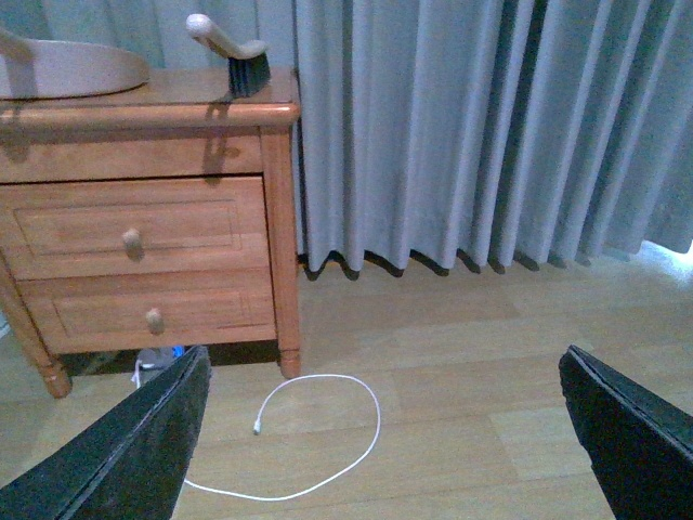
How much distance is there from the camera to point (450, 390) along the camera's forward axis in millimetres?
812

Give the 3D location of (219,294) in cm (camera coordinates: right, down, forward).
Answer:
(-20.1, 4.6, 68.1)

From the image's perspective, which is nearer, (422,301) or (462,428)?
(462,428)

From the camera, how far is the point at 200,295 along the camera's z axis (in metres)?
0.677

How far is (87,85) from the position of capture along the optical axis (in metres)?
0.566

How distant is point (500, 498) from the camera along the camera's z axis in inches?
24.99

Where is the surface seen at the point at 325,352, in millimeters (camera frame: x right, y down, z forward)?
(-44, 181, 895)

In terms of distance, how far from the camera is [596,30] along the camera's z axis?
2.670 feet

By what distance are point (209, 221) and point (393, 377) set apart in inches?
18.23

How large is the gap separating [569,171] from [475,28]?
0.393 metres

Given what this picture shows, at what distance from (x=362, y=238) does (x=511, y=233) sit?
0.358 metres

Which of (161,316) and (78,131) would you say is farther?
(161,316)

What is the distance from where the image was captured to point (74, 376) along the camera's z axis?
0.823 metres

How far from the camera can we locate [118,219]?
0.598 m

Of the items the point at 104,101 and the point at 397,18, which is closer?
the point at 104,101

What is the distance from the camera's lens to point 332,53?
823mm

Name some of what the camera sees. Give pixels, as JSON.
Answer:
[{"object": "thin white cable", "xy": [378, 410]}]

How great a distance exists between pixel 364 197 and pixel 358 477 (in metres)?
0.551
